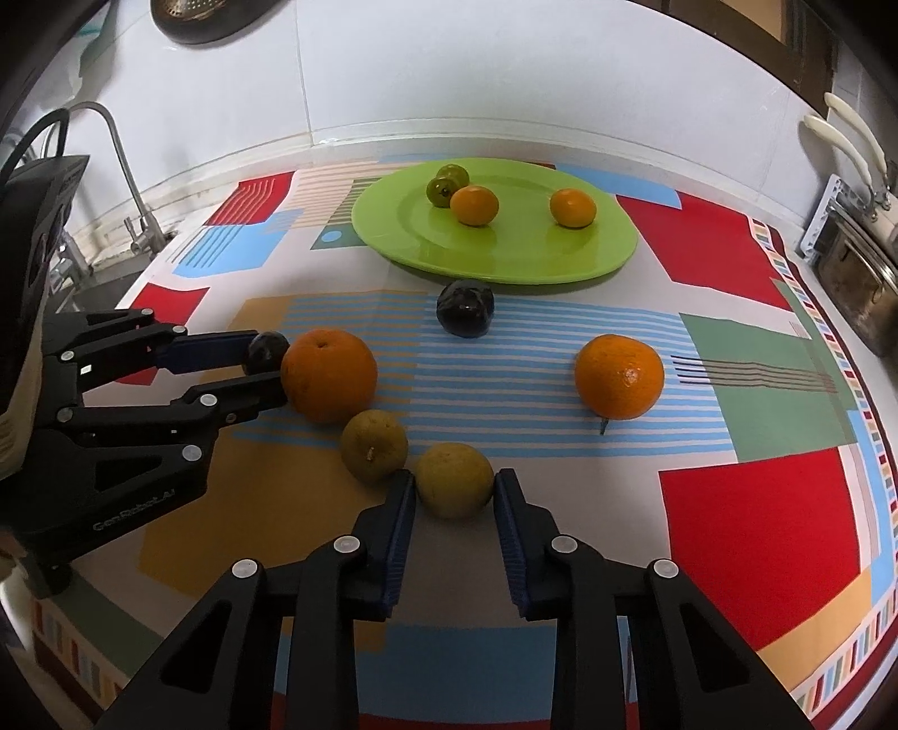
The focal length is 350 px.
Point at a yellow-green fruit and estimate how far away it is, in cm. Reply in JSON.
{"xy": [453, 475], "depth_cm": 11.0}
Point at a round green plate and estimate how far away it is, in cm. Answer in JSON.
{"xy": [522, 247], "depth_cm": 22.3}
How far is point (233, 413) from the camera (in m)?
0.117
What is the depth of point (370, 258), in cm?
22.3
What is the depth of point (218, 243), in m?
0.254
